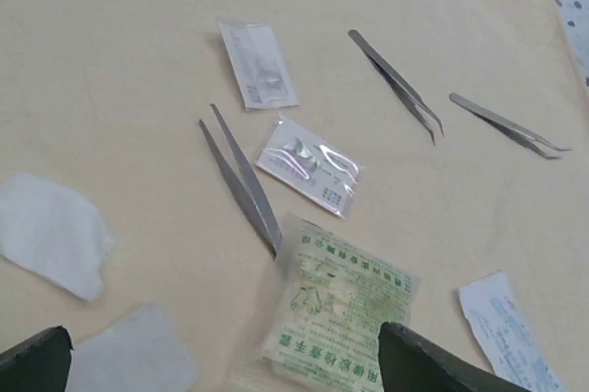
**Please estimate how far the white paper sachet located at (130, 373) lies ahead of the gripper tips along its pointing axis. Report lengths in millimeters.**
38 millimeters.

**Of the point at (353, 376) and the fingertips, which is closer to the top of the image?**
The fingertips.

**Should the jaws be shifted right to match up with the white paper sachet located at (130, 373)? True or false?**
False.

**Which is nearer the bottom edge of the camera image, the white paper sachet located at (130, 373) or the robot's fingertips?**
The white paper sachet located at (130, 373).

